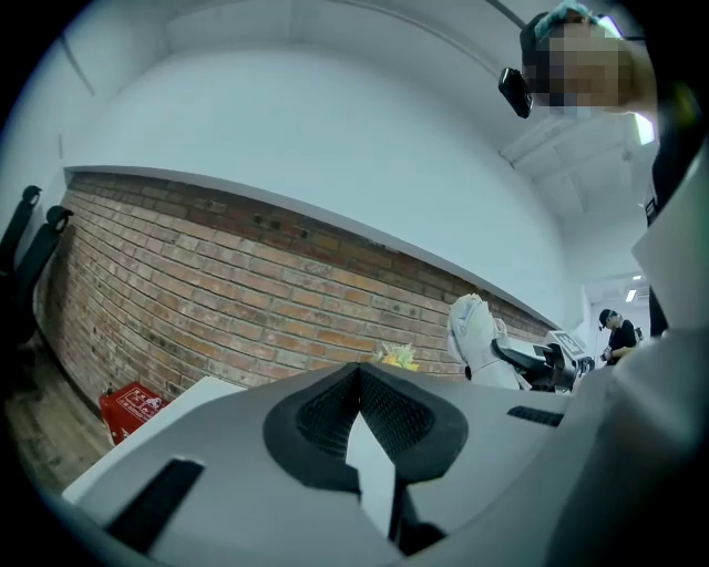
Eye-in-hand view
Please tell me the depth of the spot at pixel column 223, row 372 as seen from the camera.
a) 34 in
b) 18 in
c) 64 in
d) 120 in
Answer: b
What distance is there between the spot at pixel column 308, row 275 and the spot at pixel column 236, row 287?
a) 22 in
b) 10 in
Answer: b
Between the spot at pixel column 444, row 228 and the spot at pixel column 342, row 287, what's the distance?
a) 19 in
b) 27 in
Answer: a
